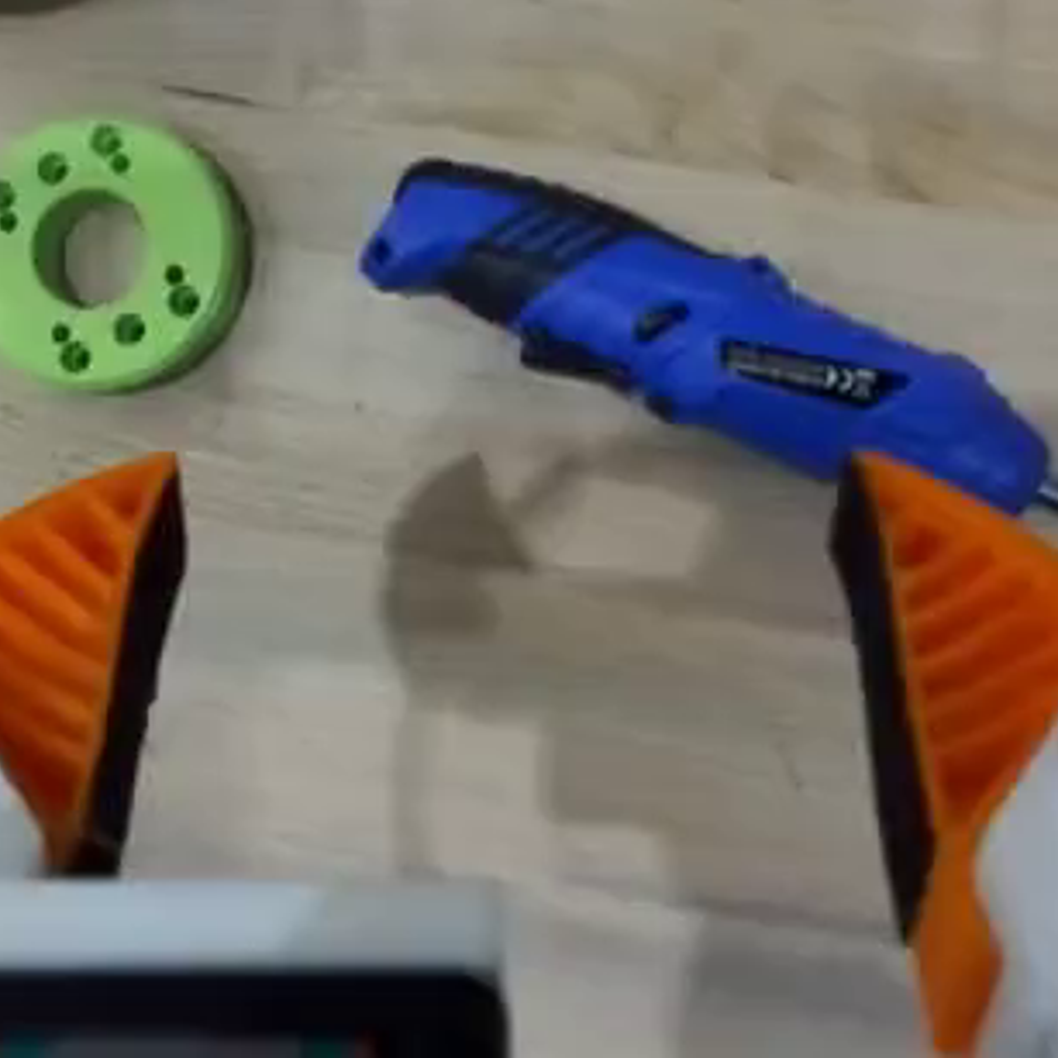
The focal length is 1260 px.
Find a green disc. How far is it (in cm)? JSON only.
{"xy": [115, 346], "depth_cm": 38.9}
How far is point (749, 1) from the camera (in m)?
0.401
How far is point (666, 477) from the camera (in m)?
0.391
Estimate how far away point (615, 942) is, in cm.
38.3
